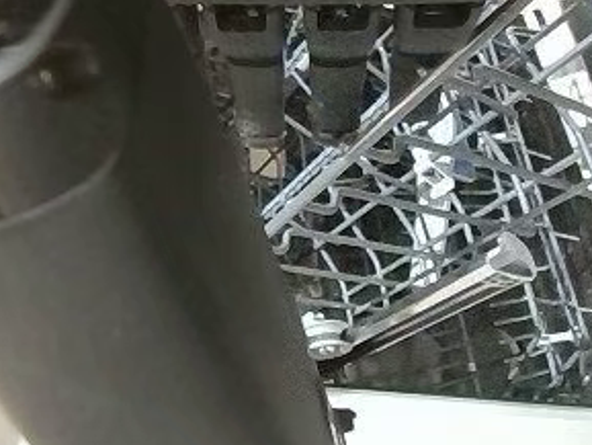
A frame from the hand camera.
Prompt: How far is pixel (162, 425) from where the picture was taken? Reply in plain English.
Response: Looks like 6.2 centimeters.

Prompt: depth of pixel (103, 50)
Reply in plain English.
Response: The depth is 5.0 centimeters.

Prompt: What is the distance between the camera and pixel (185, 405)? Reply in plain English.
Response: It's roughly 6.3 centimeters from the lens.

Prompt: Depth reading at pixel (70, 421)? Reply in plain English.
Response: About 6.1 centimeters.

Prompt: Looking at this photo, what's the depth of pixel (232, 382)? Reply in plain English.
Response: I'd say 6.5 centimeters.

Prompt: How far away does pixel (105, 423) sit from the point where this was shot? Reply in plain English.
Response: Its depth is about 6.1 centimeters.

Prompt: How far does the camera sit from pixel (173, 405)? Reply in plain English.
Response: Depth: 6.2 centimeters.

